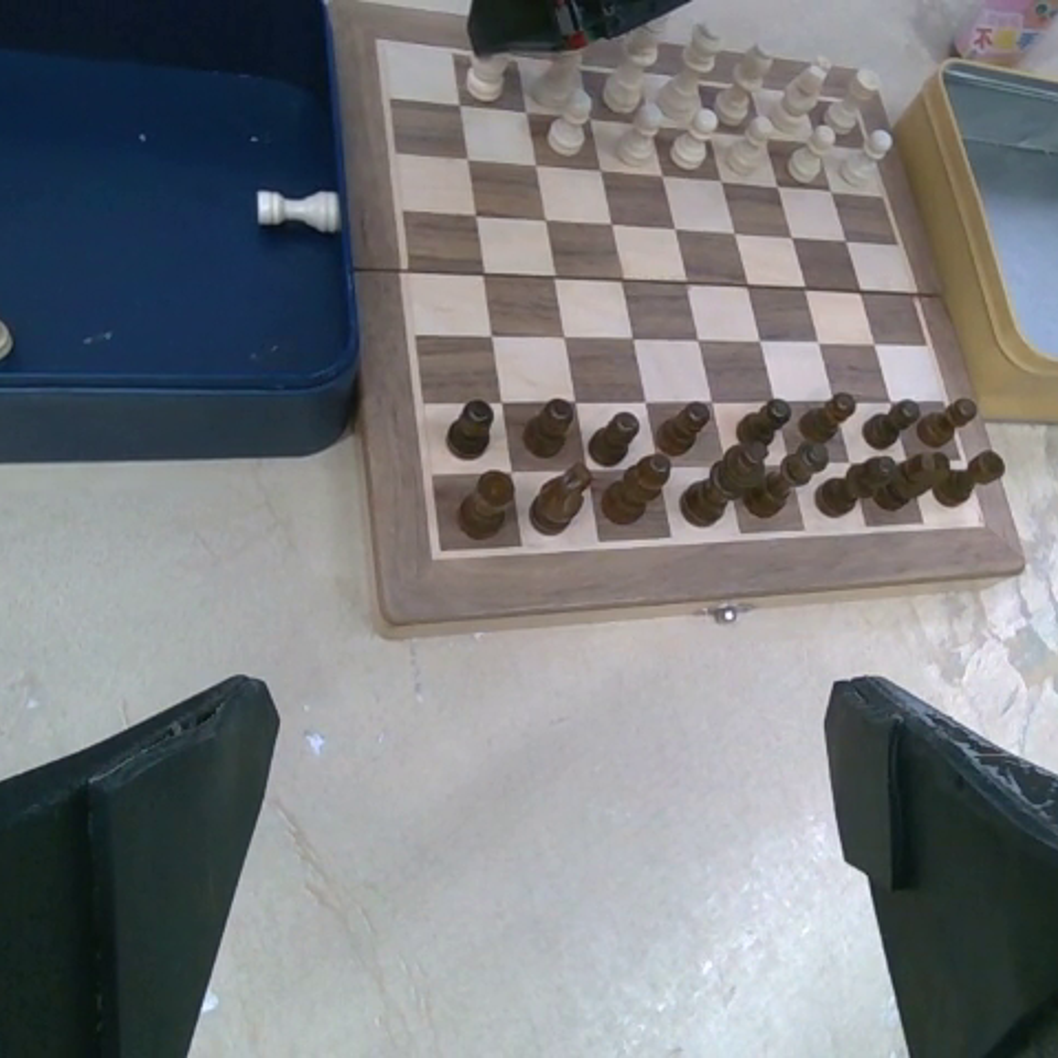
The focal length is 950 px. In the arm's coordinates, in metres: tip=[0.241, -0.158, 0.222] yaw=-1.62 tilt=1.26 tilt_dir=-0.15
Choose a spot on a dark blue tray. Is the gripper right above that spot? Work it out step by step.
Dark blue tray: at (23, 155)
Where the gripper would land: (406, 837)
Offset right in the image ≈ -0.174 m
Offset up in the image ≈ 0.251 m
Image right, in the arm's axes = (cos(yaw), sin(yaw)) = (cos(-1.62), sin(-1.62)) = (-0.049, -0.999)
Image up, in the arm's axes = (-sin(yaw), cos(yaw)) = (0.999, -0.049)
Move = offset right * image right + offset up * image up = -0.174 * (-0.049, -0.999) + 0.251 * (0.999, -0.049) = (0.259, 0.162) m
New position = tip + move = (0.241, -0.158) + (0.259, 0.162) = (0.500, 0.004) m
Length of the move = sqrt(0.259^2 + 0.162^2) = 0.305 m
Lined up (within 0.02 m)? 0.305 >= 0.02, so no
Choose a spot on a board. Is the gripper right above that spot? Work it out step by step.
Board: at (620, 287)
Where the gripper would land: (406, 837)
Offset right in the image ≈ 0.068 m
Offset up in the image ≈ 0.227 m
Image right, in the arm's axes = (cos(yaw), sin(yaw)) = (cos(-1.62), sin(-1.62)) = (-0.049, -0.999)
Image up, in the arm's axes = (-sin(yaw), cos(yaw)) = (0.999, -0.049)
Move = offset right * image right + offset up * image up = 0.068 * (-0.049, -0.999) + 0.227 * (0.999, -0.049) = (0.223, -0.079) m
New position = tip + move = (0.241, -0.158) + (0.223, -0.079) = (0.464, -0.237) m
Length of the move = sqrt(0.223^2 + (-0.079)^2) = 0.237 m
Lined up (within 0.02 m)? 0.237 >= 0.02, so no
